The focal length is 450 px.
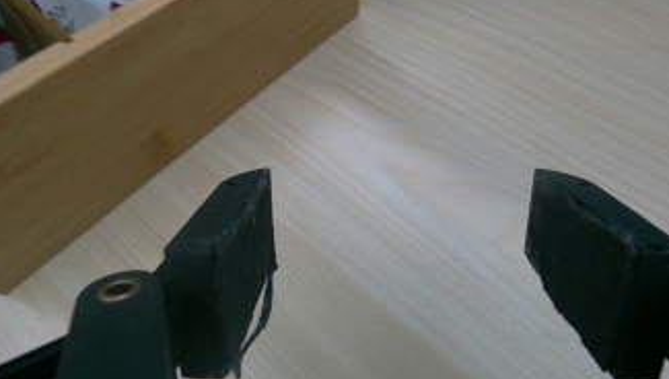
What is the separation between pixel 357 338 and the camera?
175mm

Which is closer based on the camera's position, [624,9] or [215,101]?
[215,101]

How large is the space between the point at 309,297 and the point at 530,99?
0.509 feet

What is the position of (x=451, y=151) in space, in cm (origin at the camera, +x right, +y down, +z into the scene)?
(5.8, -1.9, 21.7)

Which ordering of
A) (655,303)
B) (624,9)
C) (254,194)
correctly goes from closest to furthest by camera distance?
(655,303), (254,194), (624,9)

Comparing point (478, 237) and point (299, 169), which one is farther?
point (299, 169)

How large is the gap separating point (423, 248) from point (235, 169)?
9.6 centimetres

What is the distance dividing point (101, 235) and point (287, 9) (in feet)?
0.450

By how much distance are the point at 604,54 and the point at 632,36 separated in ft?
0.092

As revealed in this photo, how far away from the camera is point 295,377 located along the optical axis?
16.9 centimetres

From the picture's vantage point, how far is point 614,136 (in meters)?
0.218

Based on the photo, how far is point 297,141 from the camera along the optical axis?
225mm

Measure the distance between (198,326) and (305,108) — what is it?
6.95 inches

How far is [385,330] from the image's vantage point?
0.576ft

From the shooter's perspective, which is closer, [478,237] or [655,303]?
[655,303]

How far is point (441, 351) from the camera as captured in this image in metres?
0.170

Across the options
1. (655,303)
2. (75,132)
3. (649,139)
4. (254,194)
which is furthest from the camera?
(649,139)

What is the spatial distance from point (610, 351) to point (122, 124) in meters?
0.183

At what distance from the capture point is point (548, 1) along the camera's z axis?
0.903 ft

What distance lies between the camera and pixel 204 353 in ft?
0.241

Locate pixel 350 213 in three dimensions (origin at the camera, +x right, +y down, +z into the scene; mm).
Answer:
(8, 11, 203)

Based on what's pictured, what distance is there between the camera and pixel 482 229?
195mm

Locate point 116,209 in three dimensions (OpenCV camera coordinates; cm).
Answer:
(-9.9, 0.9, 21.0)
